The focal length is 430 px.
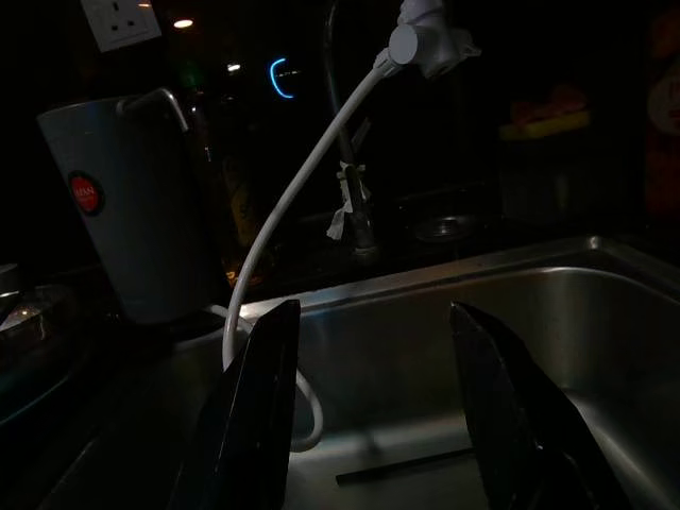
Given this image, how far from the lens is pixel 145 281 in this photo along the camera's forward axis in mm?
453

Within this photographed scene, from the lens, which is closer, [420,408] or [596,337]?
[596,337]

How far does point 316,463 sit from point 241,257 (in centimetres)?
25.5

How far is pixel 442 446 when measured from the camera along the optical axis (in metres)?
0.488

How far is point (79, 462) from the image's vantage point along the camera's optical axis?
33.1 centimetres

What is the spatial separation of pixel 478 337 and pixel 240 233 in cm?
44.0

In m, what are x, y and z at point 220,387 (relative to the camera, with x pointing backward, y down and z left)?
(-0.076, 0.024, 0.021)

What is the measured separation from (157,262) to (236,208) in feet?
0.346

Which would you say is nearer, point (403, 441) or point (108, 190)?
point (108, 190)

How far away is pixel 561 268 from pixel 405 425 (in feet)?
0.826

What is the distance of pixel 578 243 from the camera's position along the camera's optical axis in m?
0.469

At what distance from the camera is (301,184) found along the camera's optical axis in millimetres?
406

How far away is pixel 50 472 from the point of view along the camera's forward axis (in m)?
0.313

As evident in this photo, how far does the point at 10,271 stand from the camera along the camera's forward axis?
0.550m

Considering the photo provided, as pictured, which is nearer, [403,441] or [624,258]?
[624,258]

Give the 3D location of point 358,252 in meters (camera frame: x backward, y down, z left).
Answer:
(-0.533, 0.005, -0.023)

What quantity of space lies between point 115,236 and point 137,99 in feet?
0.456

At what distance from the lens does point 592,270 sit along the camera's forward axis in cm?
42.8

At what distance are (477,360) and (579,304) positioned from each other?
16.23 inches

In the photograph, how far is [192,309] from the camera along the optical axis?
0.479 m

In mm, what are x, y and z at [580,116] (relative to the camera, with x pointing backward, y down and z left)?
(-464, -143, -261)
